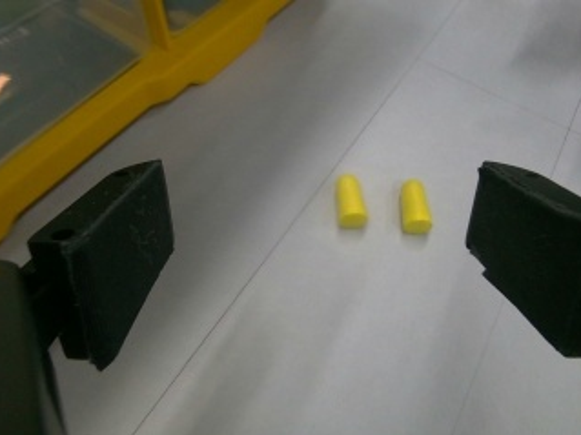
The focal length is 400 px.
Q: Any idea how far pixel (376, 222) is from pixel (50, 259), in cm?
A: 13.4 centimetres.
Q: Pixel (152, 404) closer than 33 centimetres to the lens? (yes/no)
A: Yes.
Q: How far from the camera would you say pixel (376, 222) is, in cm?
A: 17.5 centimetres.
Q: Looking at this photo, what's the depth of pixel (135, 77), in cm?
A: 17.9 centimetres.
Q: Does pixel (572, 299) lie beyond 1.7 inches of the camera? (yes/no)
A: Yes.
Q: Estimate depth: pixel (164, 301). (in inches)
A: 6.0 inches.
